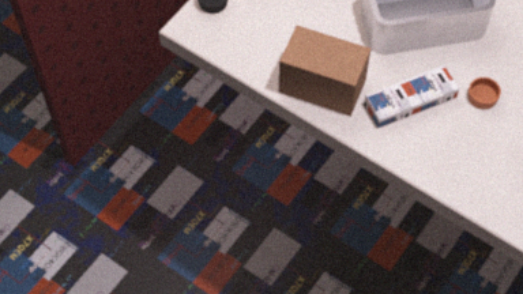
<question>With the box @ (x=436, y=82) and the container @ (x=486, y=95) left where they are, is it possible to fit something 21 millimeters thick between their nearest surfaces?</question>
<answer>no</answer>
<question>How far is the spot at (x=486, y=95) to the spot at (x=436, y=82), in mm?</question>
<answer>64 millimeters</answer>
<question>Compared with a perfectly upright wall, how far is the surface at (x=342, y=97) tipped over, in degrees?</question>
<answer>0 deg</answer>
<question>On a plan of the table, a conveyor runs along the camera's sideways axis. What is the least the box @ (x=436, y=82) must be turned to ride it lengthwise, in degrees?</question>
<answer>24 deg</answer>
